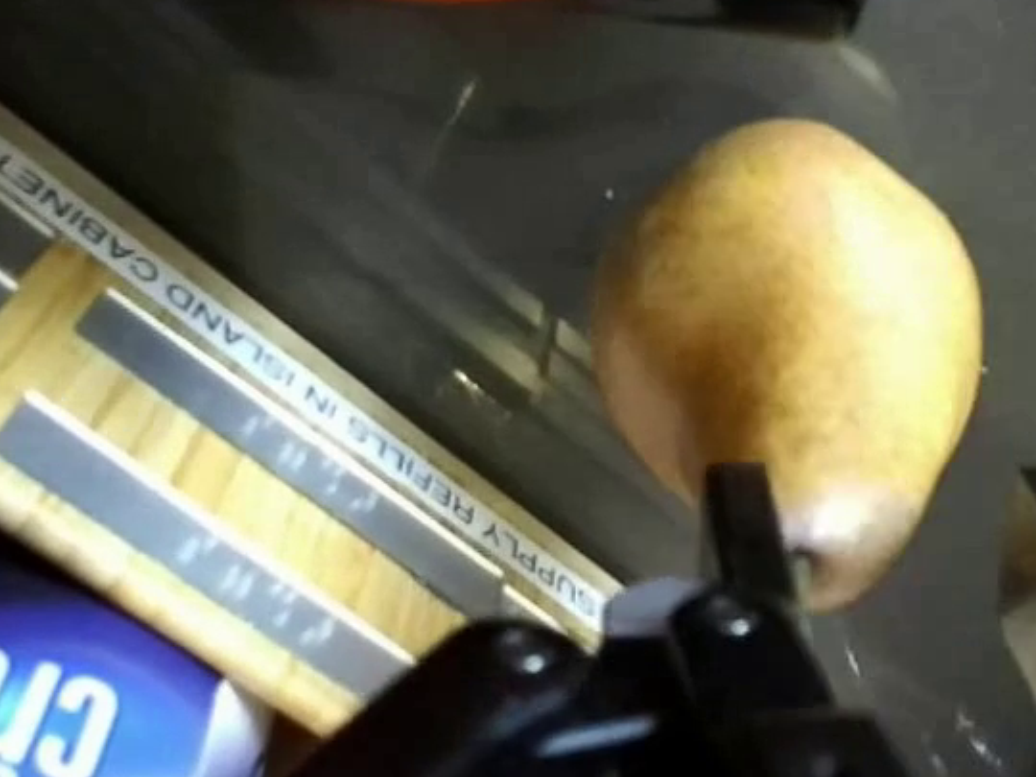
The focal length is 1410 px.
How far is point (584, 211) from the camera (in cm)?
26.9
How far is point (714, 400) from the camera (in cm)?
18.9
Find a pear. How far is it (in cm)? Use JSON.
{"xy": [785, 284], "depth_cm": 19.0}
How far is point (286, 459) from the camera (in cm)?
25.2
